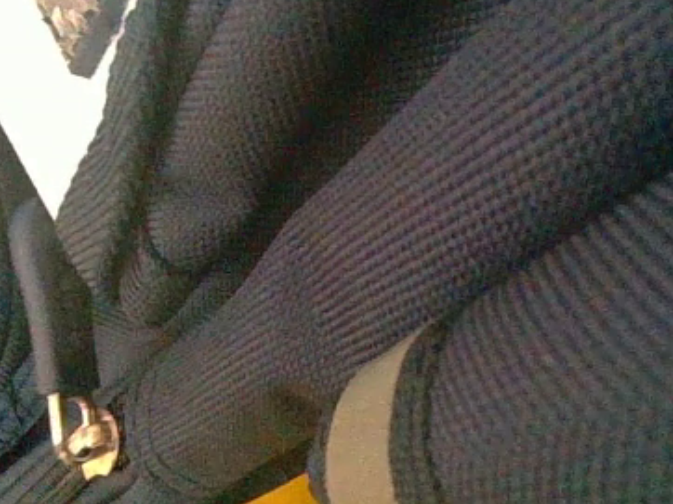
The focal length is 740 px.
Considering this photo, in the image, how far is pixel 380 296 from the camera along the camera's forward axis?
7.3 cm

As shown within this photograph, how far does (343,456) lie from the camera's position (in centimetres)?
6.7

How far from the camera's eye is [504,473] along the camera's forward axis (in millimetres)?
54

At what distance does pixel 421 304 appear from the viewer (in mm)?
70

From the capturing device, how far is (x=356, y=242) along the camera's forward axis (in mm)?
75

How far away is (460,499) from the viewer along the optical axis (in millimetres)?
57

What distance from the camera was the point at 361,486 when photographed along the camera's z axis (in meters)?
0.06

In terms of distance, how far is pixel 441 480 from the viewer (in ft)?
0.19
